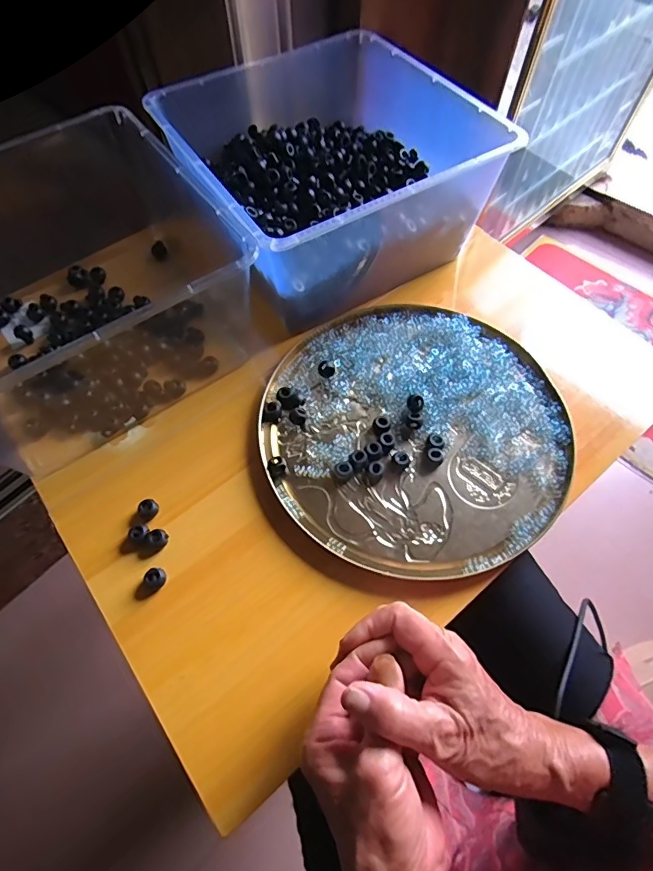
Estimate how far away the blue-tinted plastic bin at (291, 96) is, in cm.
53.6
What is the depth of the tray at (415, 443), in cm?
45.2
